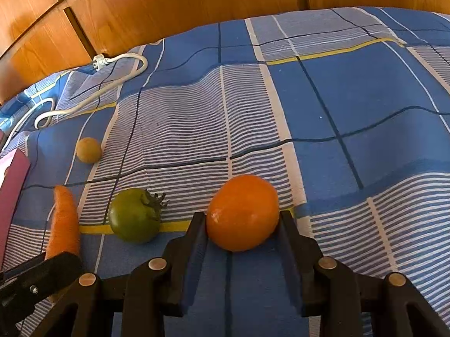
Pick the farther one: the carrot near column 62, row 225 or the orange near column 243, row 212.
Of the two, the carrot near column 62, row 225 and the orange near column 243, row 212, the farther is the carrot.

From this photo, how wide is the orange near column 243, row 212?
To fit around the orange near column 243, row 212, the fingers should spread 33 millimetres.

Quick one: depth of the green tomato near column 135, row 220?
The green tomato near column 135, row 220 has a depth from the camera of 118 millimetres.

